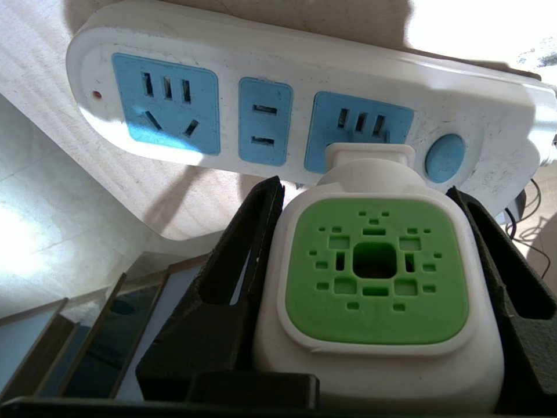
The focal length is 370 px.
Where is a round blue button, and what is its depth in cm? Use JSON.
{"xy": [445, 158], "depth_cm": 15.0}
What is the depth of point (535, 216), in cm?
122.6
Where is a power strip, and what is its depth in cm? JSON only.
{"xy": [307, 76], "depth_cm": 13.2}
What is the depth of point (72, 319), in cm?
191.4
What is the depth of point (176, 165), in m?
0.199
